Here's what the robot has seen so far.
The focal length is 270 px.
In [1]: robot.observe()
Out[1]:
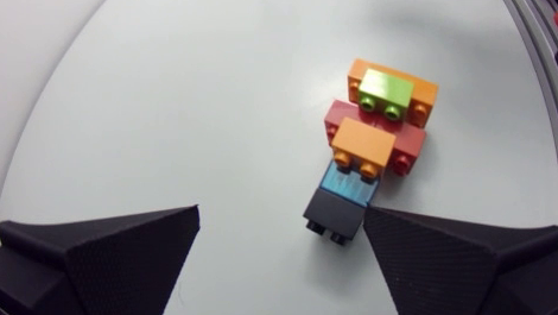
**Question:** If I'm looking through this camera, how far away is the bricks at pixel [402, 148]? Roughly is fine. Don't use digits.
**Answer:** fifteen centimetres

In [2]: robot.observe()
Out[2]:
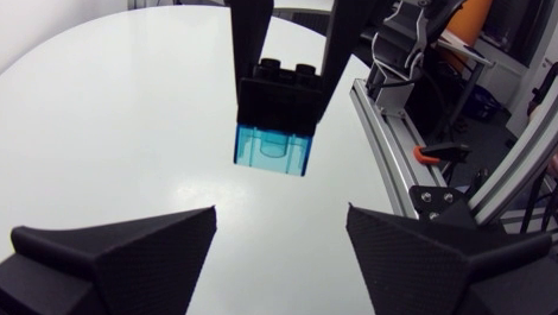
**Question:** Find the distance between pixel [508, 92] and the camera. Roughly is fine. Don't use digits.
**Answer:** two hundred forty-four centimetres

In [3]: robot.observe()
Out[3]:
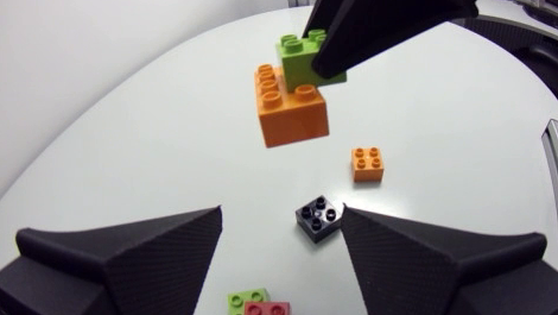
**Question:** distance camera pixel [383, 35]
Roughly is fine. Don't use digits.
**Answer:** ten centimetres

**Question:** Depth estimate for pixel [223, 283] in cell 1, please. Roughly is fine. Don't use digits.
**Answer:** nineteen centimetres

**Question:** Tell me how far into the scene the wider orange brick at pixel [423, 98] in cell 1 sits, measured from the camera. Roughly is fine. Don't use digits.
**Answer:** fifteen centimetres

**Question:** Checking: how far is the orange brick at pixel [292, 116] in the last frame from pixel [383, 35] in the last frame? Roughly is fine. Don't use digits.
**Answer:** five centimetres

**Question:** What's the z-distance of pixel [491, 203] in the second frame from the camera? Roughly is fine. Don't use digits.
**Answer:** nineteen centimetres

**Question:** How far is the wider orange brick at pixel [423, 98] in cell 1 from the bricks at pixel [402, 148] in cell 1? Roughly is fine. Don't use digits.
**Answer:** four centimetres

